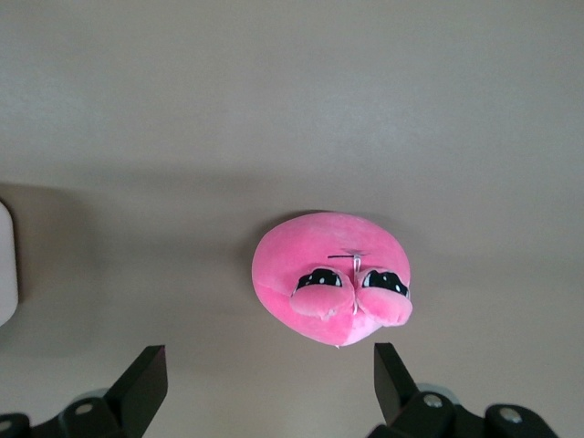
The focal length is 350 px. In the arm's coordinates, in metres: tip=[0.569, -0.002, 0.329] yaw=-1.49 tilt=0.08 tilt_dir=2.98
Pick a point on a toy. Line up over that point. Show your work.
Toy: at (331, 273)
Spot straight below the gripper: (286, 229)
Error right in the picture ≈ 0.045 m
Error up in the picture ≈ -0.024 m
Picture right, in the arm's axes = (cos(yaw), sin(yaw)) = (cos(-1.49), sin(-1.49)) = (0.081, -0.997)
Picture up, in the arm's axes = (-sin(yaw), cos(yaw)) = (0.997, 0.081)
Move = error right * picture right + error up * picture up = 0.045 * (0.081, -0.997) + (-0.024) * (0.997, 0.081) = (-0.020, -0.047) m
New position = tip + move = (0.569, -0.002) + (-0.020, -0.047) = (0.549, -0.049) m
Length of the move = sqrt((-0.020)^2 + (-0.047)^2) = 0.051 m
Lined up to begin with (within 0.02 m)? 0.051 >= 0.02, so no
